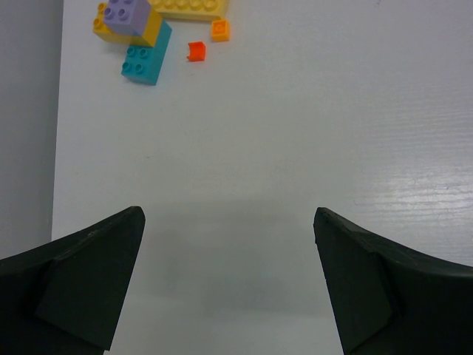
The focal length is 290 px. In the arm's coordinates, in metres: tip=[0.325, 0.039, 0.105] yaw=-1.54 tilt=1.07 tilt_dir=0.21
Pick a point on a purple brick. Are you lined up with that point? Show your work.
Purple brick: at (126, 16)
Where the gripper would land if lowered vertically: (270, 218)
Gap right in the picture ~ -0.111 m
Gap up in the picture ~ 0.173 m
Picture right, in the arm's axes = (cos(yaw), sin(yaw)) = (cos(-1.54), sin(-1.54)) = (0.031, -1.000)
Picture up, in the arm's axes = (-sin(yaw), cos(yaw)) = (1.000, 0.031)
Move = gap right * picture right + gap up * picture up = -0.111 * (0.031, -1.000) + 0.173 * (1.000, 0.031) = (0.170, 0.116) m
Target = tip + move = (0.325, 0.039) + (0.170, 0.116) = (0.495, 0.155) m
Distance to move = sqrt(0.170**2 + 0.116**2) = 0.206 m
Lined up (within 0.02 m)? 0.206 >= 0.02, so no
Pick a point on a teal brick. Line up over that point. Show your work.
Teal brick: at (142, 66)
Where the gripper would land if lowered vertically: (270, 218)
Gap right in the picture ~ -0.119 m
Gap up in the picture ~ 0.149 m
Picture right, in the arm's axes = (cos(yaw), sin(yaw)) = (cos(-1.54), sin(-1.54)) = (0.031, -1.000)
Picture up, in the arm's axes = (-sin(yaw), cos(yaw)) = (1.000, 0.031)
Move = gap right * picture right + gap up * picture up = -0.119 * (0.031, -1.000) + 0.149 * (1.000, 0.031) = (0.145, 0.124) m
Target = tip + move = (0.325, 0.039) + (0.145, 0.124) = (0.470, 0.163) m
Distance to move = sqrt(0.145**2 + 0.124**2) = 0.191 m
Lined up before the move (within 0.02 m)? 0.191 >= 0.02, so no
